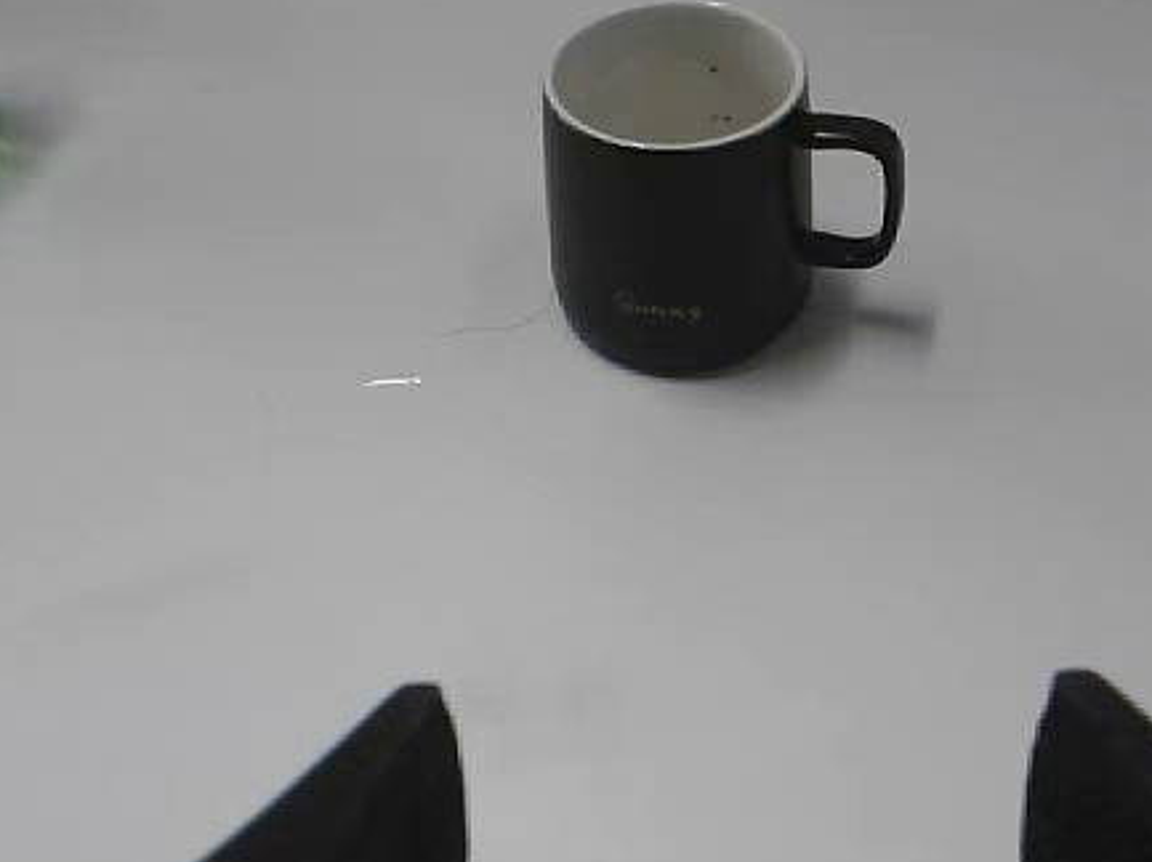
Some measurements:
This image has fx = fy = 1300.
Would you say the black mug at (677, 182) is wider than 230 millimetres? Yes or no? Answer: no
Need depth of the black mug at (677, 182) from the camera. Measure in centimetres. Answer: The depth is 37.0 centimetres.
